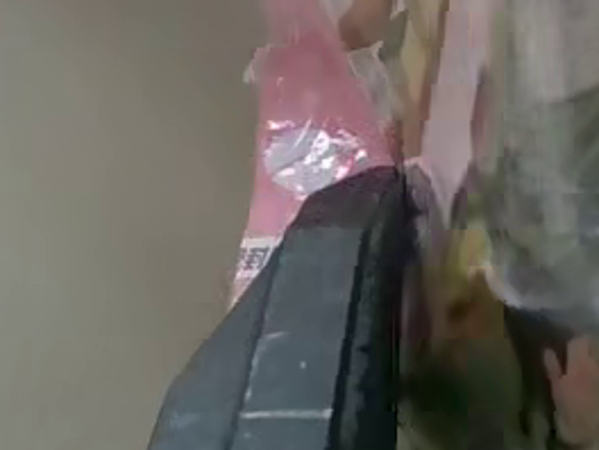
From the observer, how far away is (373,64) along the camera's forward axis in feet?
0.36

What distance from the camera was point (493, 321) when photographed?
2.70 inches

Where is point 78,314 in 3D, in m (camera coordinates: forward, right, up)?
(0.126, -0.028, -0.012)

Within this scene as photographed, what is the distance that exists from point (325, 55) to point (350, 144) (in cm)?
1.4

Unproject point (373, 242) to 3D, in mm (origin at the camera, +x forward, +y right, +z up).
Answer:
(82, 7, -1)

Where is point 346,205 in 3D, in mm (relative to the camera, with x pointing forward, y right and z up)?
(92, 5, 2)

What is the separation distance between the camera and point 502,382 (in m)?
0.07

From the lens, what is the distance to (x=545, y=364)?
6.5 centimetres

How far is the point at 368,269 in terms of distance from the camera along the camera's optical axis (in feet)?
0.25

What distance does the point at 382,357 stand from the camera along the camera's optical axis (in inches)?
2.86

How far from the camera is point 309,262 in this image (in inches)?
3.15

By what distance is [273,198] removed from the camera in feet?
0.39

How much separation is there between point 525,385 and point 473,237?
1.2 centimetres

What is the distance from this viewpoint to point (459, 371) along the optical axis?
0.08 metres
